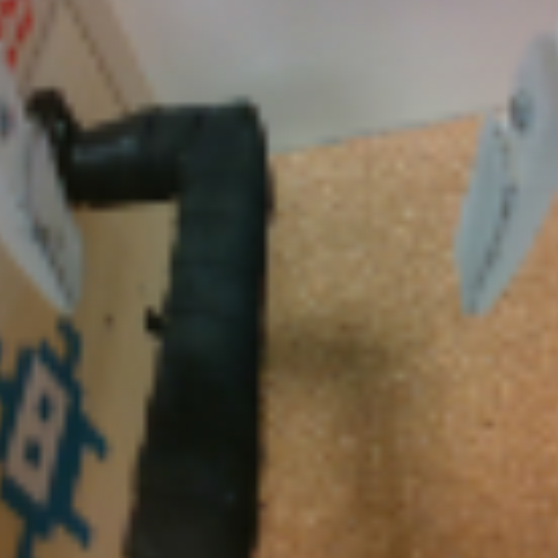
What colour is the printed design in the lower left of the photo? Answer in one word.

Blue

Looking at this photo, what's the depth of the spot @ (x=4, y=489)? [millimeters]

252 mm

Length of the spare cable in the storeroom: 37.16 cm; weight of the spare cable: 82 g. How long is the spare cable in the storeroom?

The spare cable in the storeroom is 37.16 cm long.

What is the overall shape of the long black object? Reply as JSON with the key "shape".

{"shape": "long bar with a right-angle bend at one end"}

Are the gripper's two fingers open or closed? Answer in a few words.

Open, spread wide apart

